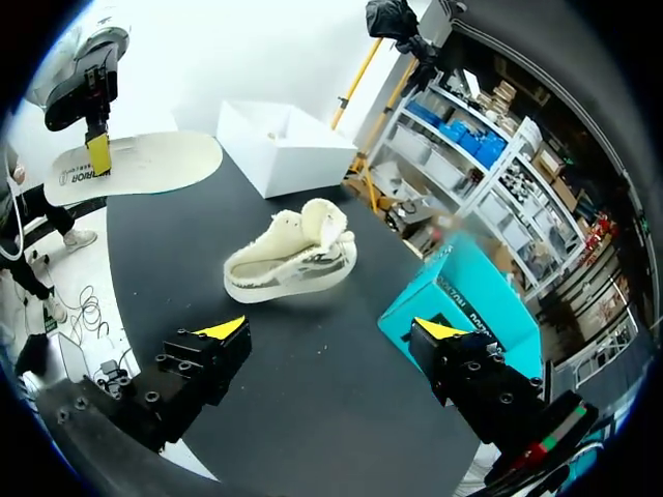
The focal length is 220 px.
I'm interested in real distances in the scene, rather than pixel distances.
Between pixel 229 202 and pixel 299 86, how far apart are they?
1.55 meters

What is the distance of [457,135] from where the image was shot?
1.63 meters

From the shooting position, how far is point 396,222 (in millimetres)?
1781

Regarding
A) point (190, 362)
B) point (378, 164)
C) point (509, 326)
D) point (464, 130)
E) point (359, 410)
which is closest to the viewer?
point (190, 362)

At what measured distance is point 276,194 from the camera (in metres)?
0.52

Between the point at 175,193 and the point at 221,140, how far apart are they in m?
0.30

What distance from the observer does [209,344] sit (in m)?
0.07

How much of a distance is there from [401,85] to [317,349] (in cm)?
212.2

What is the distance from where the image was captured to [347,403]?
0.27 meters

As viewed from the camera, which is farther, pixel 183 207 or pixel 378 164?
pixel 378 164

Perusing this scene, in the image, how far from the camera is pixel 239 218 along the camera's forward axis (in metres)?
0.43

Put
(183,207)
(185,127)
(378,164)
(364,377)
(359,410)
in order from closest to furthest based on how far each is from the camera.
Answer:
(359,410) → (364,377) → (183,207) → (185,127) → (378,164)

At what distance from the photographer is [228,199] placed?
454 millimetres

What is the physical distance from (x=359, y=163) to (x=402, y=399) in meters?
2.33

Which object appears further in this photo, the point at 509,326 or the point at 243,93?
the point at 243,93

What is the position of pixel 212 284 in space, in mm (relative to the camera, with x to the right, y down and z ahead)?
(-195, 62, 314)

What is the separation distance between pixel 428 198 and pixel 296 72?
1.82m

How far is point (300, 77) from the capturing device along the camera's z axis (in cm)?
135.6

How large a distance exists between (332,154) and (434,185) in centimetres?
199.0

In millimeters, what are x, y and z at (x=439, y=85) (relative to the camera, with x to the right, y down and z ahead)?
(1147, -1725, 1668)

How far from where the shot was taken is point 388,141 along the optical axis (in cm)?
212.1

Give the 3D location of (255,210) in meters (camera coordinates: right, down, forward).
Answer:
(-0.173, -0.079, 0.466)

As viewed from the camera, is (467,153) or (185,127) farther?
(467,153)
